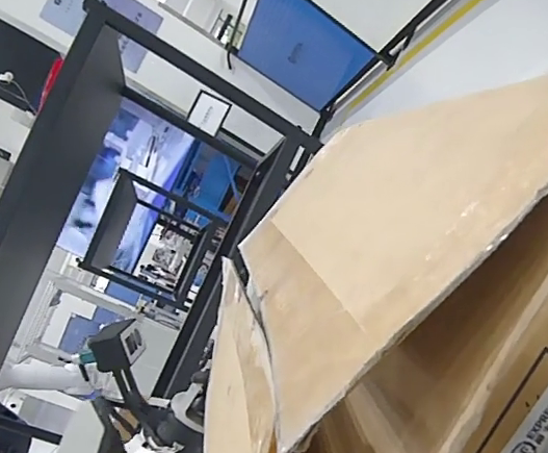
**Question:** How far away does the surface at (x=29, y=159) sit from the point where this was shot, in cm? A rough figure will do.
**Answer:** 86 centimeters.

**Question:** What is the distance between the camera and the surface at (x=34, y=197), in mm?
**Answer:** I'd estimate 906 millimeters.

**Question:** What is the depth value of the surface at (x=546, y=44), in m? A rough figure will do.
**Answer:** About 1.96 meters.

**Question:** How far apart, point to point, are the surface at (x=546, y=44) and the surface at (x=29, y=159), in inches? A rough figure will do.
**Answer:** Roughly 74 inches in a straight line.

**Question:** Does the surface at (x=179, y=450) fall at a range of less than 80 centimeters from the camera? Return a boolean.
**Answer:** true

